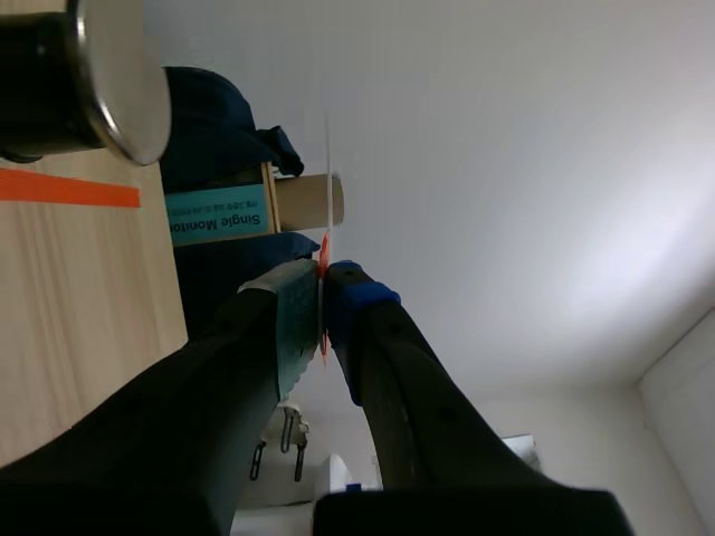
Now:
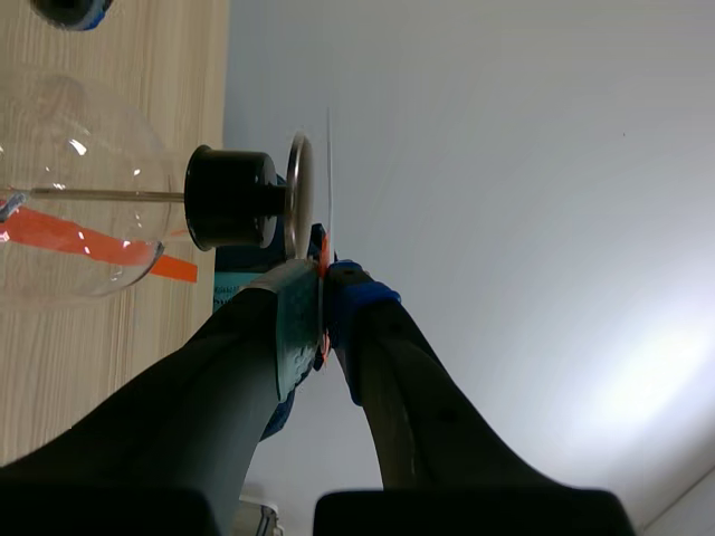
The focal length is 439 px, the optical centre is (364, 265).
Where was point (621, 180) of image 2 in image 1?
[609, 30]
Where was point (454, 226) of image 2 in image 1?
[429, 109]
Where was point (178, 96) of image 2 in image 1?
out of view
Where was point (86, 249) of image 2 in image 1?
out of view
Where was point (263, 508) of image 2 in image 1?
[285, 409]
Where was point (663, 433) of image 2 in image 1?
[655, 293]
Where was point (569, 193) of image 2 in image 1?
[551, 55]
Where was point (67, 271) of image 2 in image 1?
out of view
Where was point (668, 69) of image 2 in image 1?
out of view
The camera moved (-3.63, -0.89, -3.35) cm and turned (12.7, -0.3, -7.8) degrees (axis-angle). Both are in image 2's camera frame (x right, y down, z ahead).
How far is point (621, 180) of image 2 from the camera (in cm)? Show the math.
In image 1: (609, 30)
Lens distortion: small
Without the rotation = (609, 30) rotated by (-12.7, 0.3, 7.8) degrees = (614, 174)
Disparity in x = 614 - 621 = -7 px, too small to triangulate
Estimated depth ≈ 98.3 cm
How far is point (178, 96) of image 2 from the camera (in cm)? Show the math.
In image 1: out of view, so can't triangulate
Estimated depth ≈ 42.0 cm
